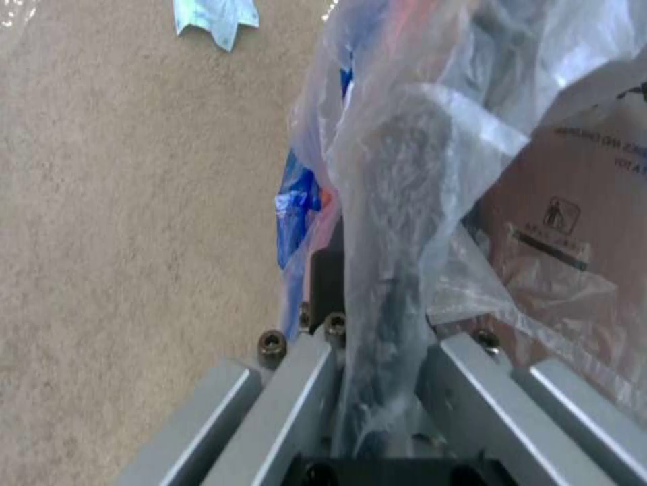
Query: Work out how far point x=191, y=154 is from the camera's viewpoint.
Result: 43.7 centimeters
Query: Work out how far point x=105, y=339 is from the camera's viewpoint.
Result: 41.3 centimeters
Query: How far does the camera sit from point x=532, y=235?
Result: 17.8 centimeters
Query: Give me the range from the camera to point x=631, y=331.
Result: 15.3 centimeters
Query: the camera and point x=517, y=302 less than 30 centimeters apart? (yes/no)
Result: yes
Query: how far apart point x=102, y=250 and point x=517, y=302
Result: 45.7 centimeters
